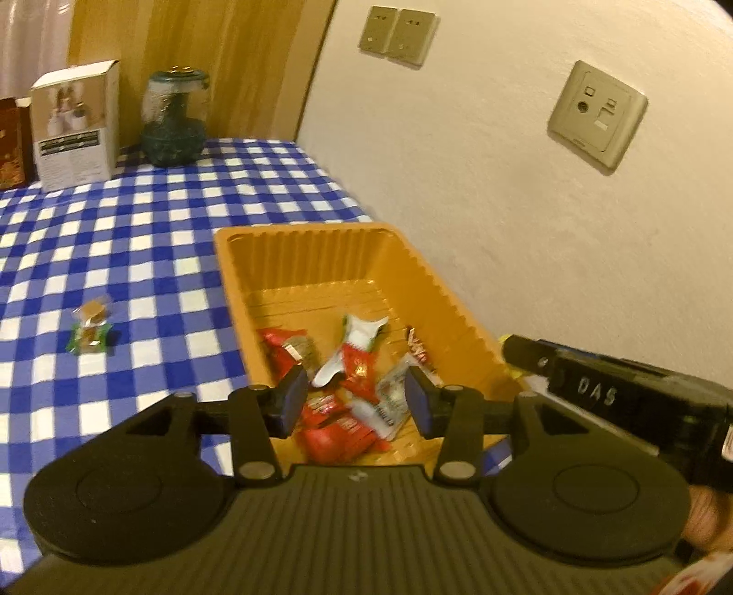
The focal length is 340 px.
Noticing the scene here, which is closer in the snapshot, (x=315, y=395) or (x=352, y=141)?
(x=315, y=395)

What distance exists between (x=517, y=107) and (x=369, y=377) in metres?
0.319

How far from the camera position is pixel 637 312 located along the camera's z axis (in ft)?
0.782

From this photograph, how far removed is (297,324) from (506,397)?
0.215m

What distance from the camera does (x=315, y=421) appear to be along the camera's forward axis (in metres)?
0.248

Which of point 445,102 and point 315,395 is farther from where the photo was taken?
point 445,102

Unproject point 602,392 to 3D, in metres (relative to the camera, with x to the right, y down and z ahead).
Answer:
(0.097, 0.041, 0.105)

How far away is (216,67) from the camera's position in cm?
51.4

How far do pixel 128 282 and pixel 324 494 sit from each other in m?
0.354

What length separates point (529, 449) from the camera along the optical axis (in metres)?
0.062

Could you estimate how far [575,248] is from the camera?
288mm

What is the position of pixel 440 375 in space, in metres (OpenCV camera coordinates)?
(0.086, 0.089, 0.337)

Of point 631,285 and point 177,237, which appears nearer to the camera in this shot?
point 631,285

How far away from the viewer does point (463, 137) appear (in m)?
0.378

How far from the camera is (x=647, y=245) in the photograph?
0.730 ft

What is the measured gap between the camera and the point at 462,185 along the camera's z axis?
39.3 centimetres

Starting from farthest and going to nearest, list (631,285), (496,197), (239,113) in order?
(239,113), (496,197), (631,285)

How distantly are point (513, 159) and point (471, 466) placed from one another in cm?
35.4

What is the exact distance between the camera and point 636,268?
23.5 centimetres

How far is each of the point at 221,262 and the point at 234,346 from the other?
0.256ft

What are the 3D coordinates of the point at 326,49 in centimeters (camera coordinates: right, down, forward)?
(-6.2, -49.8, 58.0)

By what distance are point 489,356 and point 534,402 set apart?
0.222m

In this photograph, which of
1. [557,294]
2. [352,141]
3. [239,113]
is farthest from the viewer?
[239,113]
